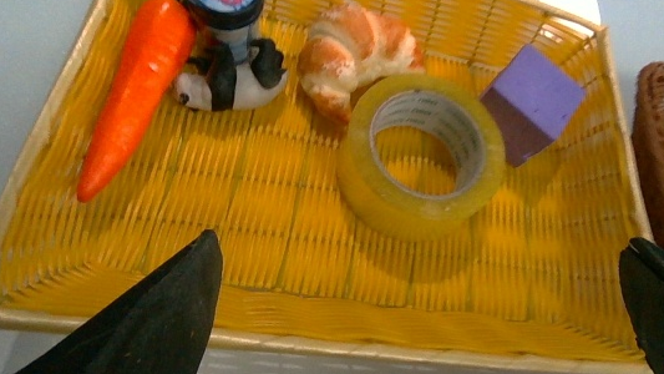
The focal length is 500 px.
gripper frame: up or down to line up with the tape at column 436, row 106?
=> down
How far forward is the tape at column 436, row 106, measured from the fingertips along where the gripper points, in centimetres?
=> 24.2
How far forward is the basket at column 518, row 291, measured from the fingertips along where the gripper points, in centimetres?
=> 17.1
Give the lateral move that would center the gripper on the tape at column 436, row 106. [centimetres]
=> right by 3.8
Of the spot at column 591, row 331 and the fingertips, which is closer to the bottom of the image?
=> the spot at column 591, row 331
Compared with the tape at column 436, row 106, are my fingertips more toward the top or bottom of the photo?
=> bottom
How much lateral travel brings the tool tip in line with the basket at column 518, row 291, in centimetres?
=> right by 9.5
